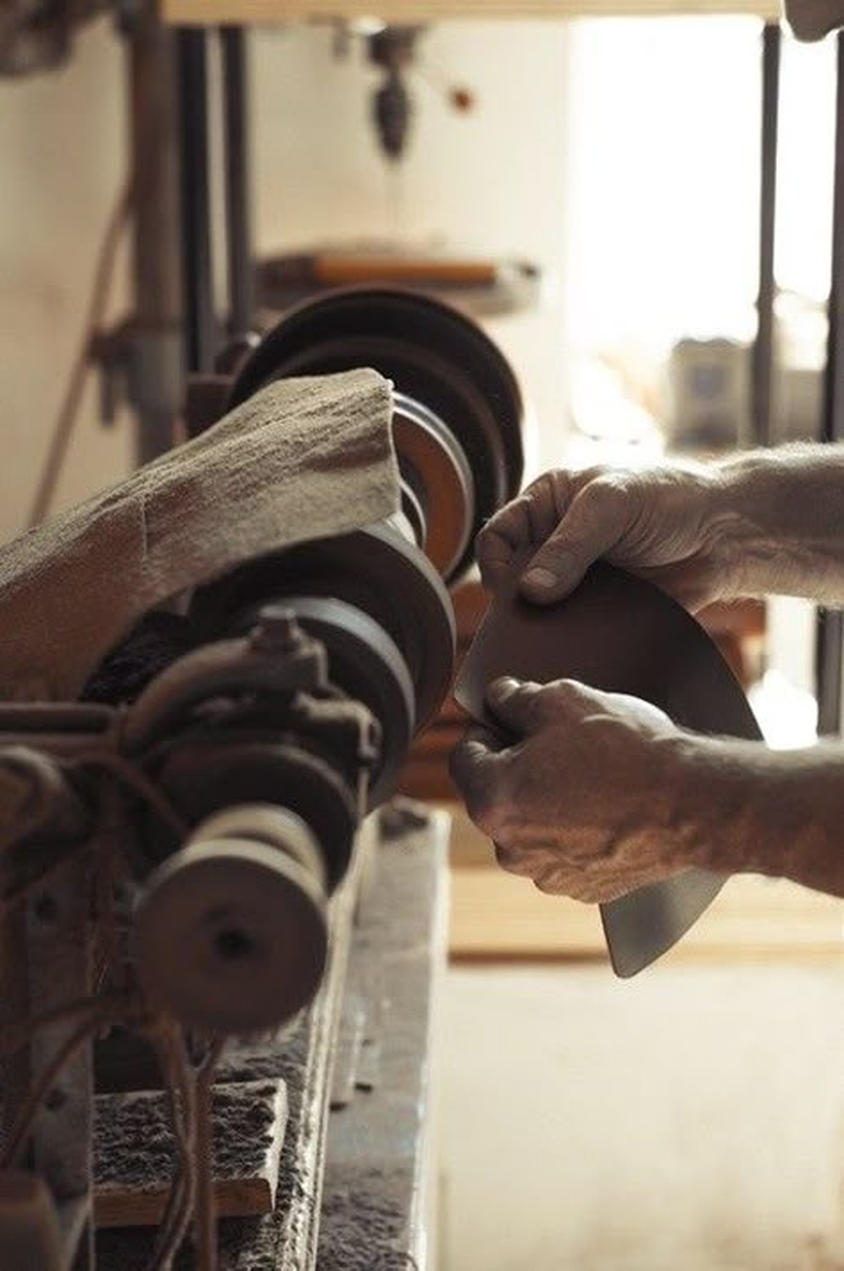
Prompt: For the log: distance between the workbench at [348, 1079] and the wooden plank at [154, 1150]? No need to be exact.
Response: roughly 0.3 m

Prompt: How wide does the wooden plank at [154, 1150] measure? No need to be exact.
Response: roughly 0.1 m

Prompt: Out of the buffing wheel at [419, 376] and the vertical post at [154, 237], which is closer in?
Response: the buffing wheel

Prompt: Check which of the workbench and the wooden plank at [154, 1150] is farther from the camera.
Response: the workbench

